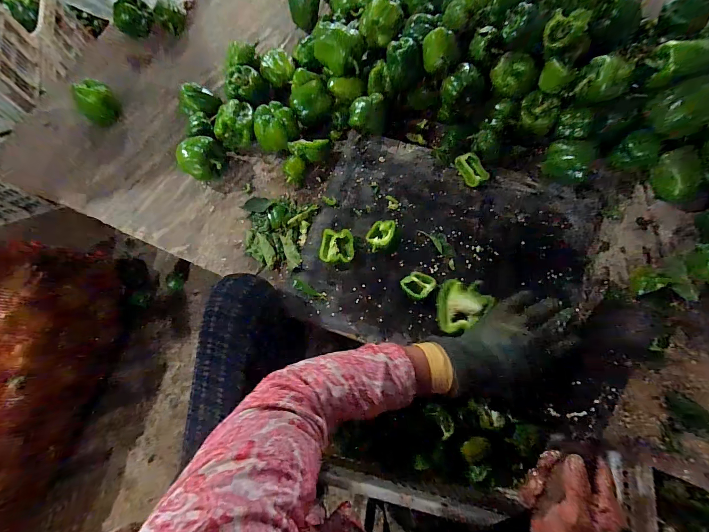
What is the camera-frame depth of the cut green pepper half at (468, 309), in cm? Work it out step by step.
Edges: (436, 301), (495, 301)
Physical span across the view ≈ 8.6 cm
Span in the image = 495 - 436 = 59 px
Focal length ≈ 320 px
Distance = focal length * physical span / span in the image = 320 * 8.6 / 59 = 46.6 cm
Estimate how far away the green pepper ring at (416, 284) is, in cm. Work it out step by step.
Edges: (407, 296), (430, 276)
Physical span across the view ≈ 4.7 cm
Span in the image = sqrt((430 - 407)^2 + (296 - 276)^2) = 30 px
Distance = focal length * physical span / span in the image = 320 * 4.7 / 30 = 50.1 cm
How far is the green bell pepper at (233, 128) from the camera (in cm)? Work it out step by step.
Edges: (233, 98), (233, 151)
Physical span across the view ≈ 10.2 cm
Span in the image = 151 - 98 = 53 px
Distance = focal length * physical span / span in the image = 320 * 10.2 / 53 = 61.6 cm
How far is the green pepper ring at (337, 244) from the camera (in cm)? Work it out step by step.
Edges: (319, 250), (355, 250)
Physical span across the view ≈ 6.0 cm
Span in the image = 355 - 319 = 36 px
Distance = focal length * physical span / span in the image = 320 * 6.0 / 36 = 53.3 cm
